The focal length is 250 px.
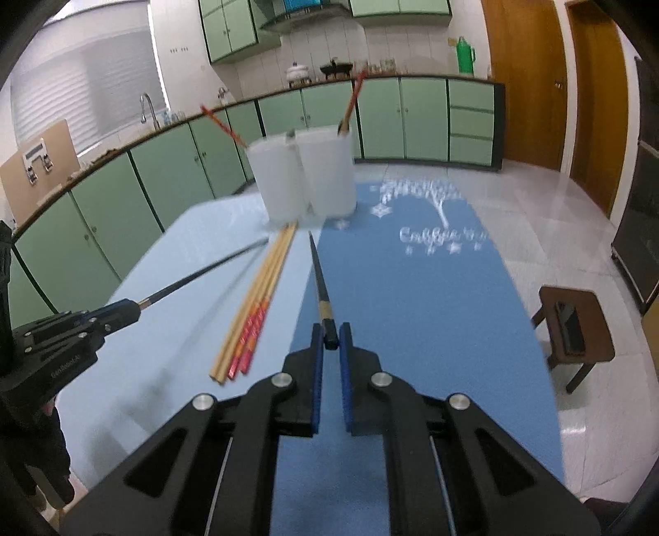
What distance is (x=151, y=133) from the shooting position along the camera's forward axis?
42.56 inches

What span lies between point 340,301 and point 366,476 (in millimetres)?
159

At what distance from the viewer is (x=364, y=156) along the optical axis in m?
2.000

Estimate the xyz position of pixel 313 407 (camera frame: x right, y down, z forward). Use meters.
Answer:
(-0.005, 0.041, 0.068)

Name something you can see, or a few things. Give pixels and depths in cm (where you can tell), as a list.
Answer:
- holder (302, 176): 34.1 cm
- brown stool (575, 330)
- darker blue mat (412, 296): 23.2 cm

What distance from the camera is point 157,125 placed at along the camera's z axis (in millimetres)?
1418

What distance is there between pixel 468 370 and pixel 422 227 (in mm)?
201

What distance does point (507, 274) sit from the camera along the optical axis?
0.745 ft

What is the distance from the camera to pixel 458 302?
21.5cm

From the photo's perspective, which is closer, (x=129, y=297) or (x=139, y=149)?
(x=129, y=297)

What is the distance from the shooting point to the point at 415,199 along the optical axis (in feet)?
1.231

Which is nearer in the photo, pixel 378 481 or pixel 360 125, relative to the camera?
pixel 378 481

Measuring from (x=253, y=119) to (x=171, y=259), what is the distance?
213.0cm

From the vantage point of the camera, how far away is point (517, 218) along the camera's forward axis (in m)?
1.151

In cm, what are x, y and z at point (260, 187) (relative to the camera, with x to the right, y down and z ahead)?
(-10.6, -12.5, 35.8)

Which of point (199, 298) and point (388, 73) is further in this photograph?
point (388, 73)

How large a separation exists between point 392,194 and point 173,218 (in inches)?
59.96

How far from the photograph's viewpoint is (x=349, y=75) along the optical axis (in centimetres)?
175.9
